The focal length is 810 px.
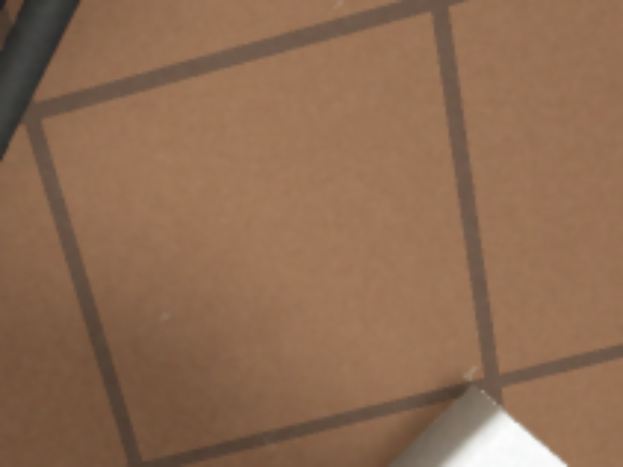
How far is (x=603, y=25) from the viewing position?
0.389 ft

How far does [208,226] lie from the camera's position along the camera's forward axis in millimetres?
113

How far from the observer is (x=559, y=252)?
0.408 ft

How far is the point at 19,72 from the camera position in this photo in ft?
0.32

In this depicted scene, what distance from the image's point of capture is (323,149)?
0.374ft
